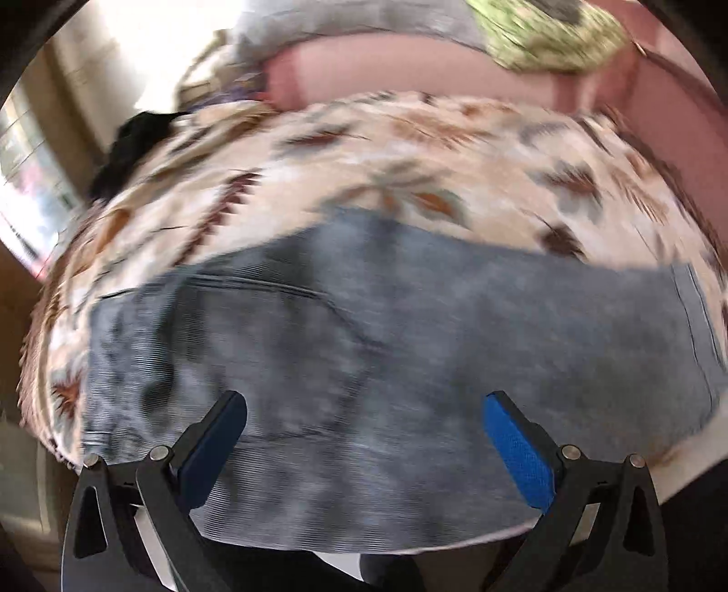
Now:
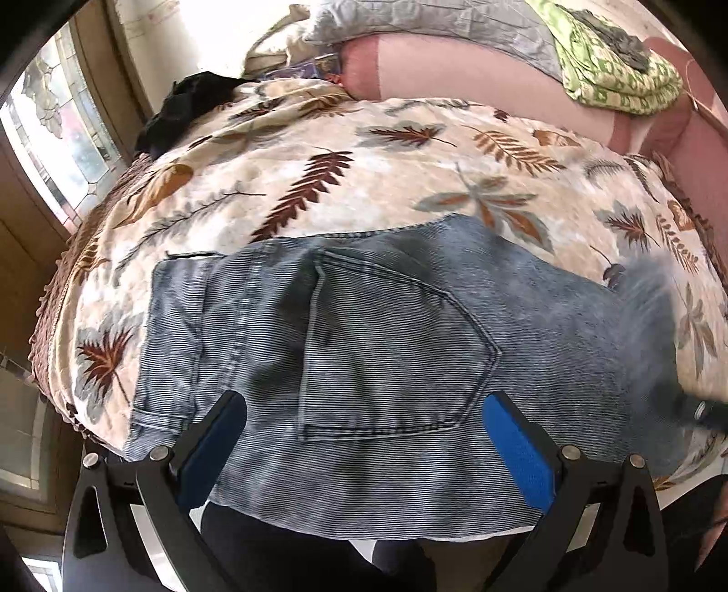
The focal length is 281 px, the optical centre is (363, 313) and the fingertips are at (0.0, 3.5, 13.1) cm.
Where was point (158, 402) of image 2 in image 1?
[95, 422]
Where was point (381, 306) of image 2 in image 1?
[248, 318]
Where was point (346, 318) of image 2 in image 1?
[215, 334]
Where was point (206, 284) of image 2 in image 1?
[119, 318]
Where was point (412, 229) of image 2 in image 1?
[295, 234]
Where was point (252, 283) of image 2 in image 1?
[147, 314]
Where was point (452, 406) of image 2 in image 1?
[321, 411]
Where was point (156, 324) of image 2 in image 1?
[90, 357]
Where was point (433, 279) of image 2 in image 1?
[308, 281]
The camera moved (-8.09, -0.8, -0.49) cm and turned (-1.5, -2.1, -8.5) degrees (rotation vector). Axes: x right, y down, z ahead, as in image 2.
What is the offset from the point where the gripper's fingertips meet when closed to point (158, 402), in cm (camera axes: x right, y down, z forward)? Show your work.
In image 1: (95, 422)
Lens distortion: too large to triangulate
Depth by eye ≈ 15.3 cm
Right of the camera ≈ -14.6 cm
Down from the camera ≈ 6.4 cm
Offset = (right, down, depth) - fingertips = (-14.6, 6.4, 15.3) - (0.0, 3.5, 13.1) = (-14.6, 2.9, 2.2) cm
Would closing now pinch that exact spot? no
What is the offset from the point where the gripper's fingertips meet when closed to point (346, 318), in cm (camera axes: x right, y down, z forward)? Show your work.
In image 1: (215, 334)
Lens distortion: too large to triangulate
Depth by eye ≈ 16.8 cm
Right of the camera = (x - centre x) × depth / focal length = (346 - 363) × 16.8 / 281 = -1.0 cm
Down from the camera = (y - centre y) × depth / focal length = (318 - 313) × 16.8 / 281 = 0.3 cm
Offset = (right, down, depth) - fingertips = (-1.0, 0.3, 16.8) - (0.0, 3.5, 13.1) = (-1.0, -3.2, 3.7) cm
Would closing now pinch that exact spot? no
